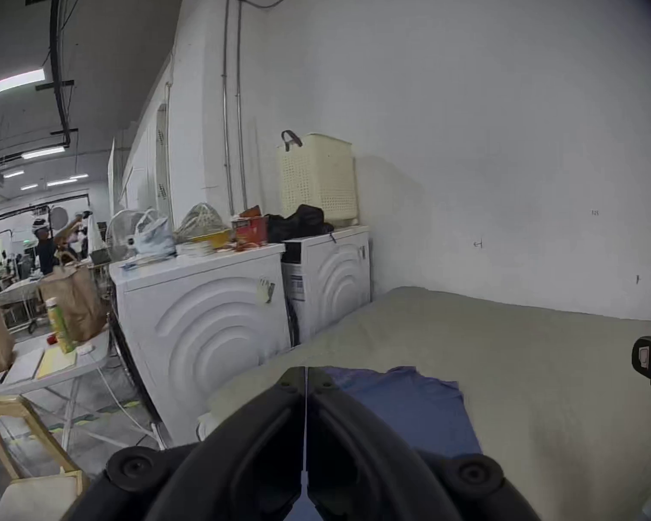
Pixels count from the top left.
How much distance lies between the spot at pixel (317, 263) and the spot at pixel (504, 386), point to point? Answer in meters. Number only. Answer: 0.799
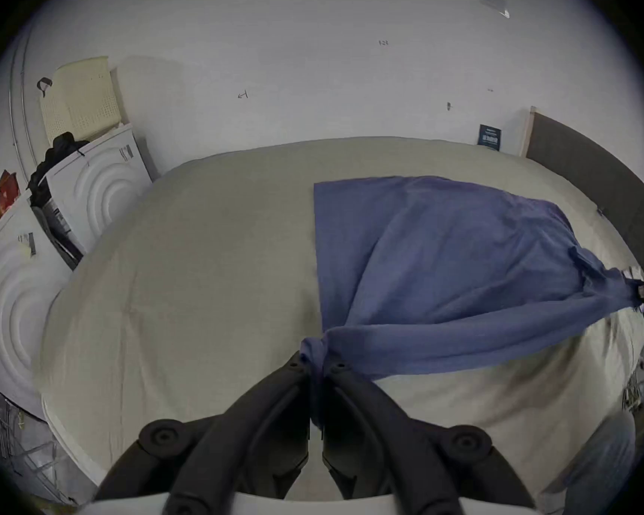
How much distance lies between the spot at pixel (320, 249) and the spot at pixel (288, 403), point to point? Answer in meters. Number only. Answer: 0.232
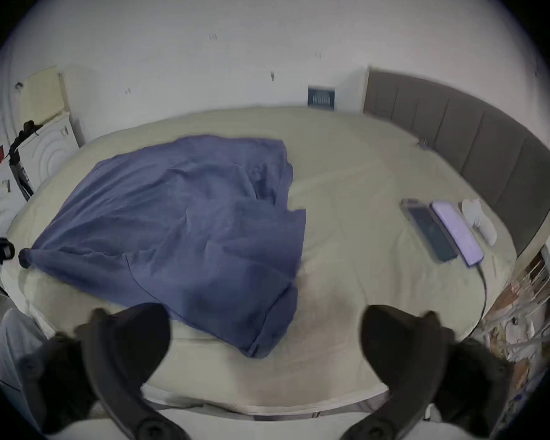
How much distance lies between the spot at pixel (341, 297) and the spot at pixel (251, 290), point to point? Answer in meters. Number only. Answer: 0.098
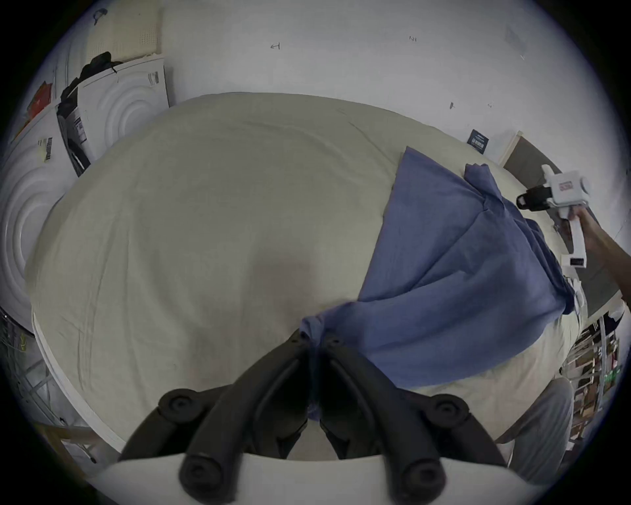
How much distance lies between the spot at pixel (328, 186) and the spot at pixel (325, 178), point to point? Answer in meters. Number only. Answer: 0.017
